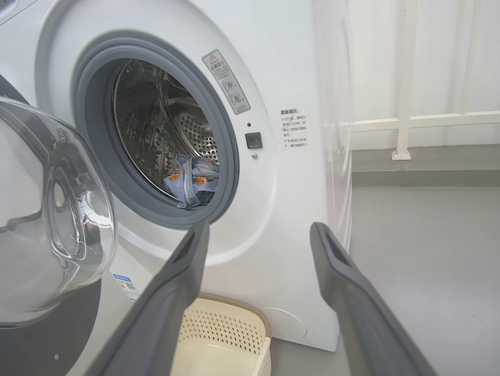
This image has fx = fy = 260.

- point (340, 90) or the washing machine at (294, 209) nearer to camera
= washing machine at (294, 209)
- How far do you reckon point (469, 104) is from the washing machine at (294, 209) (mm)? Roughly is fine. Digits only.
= 1129
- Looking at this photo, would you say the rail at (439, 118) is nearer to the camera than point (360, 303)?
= No.
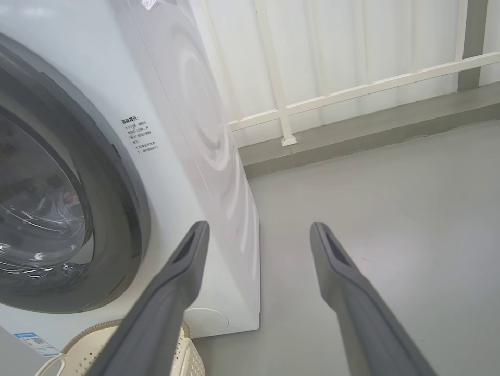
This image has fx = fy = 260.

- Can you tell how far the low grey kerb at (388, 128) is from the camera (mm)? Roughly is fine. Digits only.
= 1154
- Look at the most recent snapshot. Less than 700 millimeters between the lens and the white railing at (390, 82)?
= No.
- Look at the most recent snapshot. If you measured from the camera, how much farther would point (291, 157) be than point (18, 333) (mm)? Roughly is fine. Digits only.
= 647
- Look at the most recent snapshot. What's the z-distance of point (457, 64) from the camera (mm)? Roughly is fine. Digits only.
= 1139
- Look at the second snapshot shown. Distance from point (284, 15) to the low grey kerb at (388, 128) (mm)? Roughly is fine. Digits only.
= 664
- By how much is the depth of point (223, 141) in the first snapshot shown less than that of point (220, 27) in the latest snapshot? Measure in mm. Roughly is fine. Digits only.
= 787
